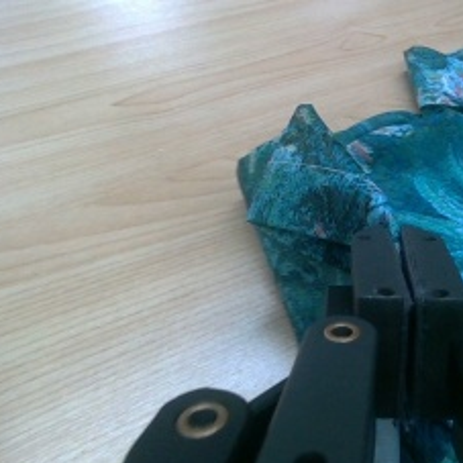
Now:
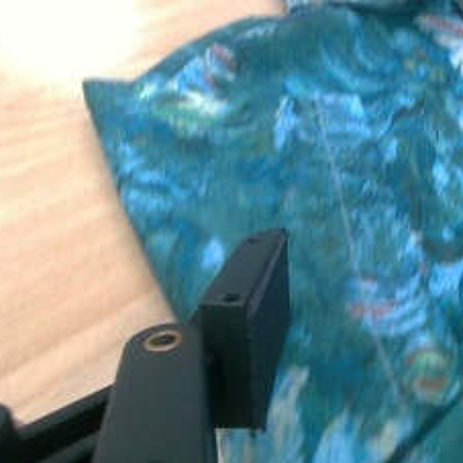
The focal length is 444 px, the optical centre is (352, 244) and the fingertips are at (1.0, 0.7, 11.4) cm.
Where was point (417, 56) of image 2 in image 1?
out of view
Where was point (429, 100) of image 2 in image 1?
out of view
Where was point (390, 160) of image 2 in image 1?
out of view
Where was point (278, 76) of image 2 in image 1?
[407, 173]
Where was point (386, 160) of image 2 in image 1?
out of view
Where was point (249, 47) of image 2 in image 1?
[386, 145]
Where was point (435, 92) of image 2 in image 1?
out of view
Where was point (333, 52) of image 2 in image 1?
[459, 153]
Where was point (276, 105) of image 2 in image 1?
[405, 204]
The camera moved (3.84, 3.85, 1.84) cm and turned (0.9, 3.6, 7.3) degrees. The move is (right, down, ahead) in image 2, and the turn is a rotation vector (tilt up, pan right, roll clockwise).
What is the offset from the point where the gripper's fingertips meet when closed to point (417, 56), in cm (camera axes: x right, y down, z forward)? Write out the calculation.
Match in image 1: out of view, so can't triangulate
Depth by eye: about 18.6 cm
Right of the camera = (x - centre x) * depth / focal length = (417 - 352) * 18.6 / 444 = 2.7 cm
Down from the camera = (y - centre y) * depth / focal length = (56 - 244) * 18.6 / 444 = -7.9 cm
Offset = (right, down, depth) - fingertips = (2.7, -7.9, 18.6) - (1.0, 0.7, 11.4) = (1.7, -8.6, 7.2) cm
Between the fingers? no
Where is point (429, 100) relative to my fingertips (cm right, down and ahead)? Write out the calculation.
Match in image 1: out of view, so can't triangulate
Depth by eye: about 17.3 cm
Right of the camera = (x - centre x) * depth / focal length = (429 - 352) * 17.3 / 444 = 3.0 cm
Down from the camera = (y - centre y) * depth / focal length = (100 - 244) * 17.3 / 444 = -5.6 cm
Offset = (right, down, depth) - fingertips = (3.0, -5.6, 17.3) - (1.0, 0.7, 11.4) = (2.0, -6.3, 5.9) cm
Between the fingers? no
